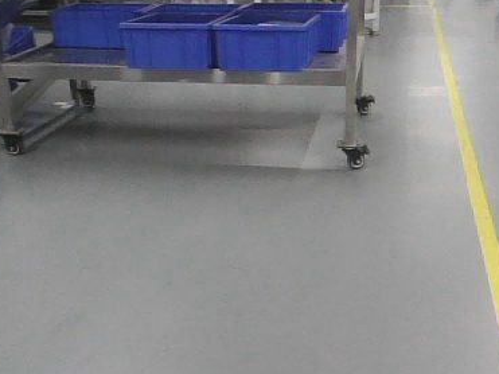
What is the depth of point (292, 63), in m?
2.526
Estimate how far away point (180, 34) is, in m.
2.486
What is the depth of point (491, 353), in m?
1.545
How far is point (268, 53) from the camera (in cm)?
247.2
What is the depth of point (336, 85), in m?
2.500
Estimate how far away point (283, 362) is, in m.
1.538
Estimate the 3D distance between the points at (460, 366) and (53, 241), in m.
1.310
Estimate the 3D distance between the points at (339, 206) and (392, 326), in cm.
73.0
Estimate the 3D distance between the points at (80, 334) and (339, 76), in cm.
137.2
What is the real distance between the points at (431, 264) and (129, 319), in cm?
84.6
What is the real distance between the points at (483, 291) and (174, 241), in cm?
92.3
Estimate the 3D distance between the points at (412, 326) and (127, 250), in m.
0.928
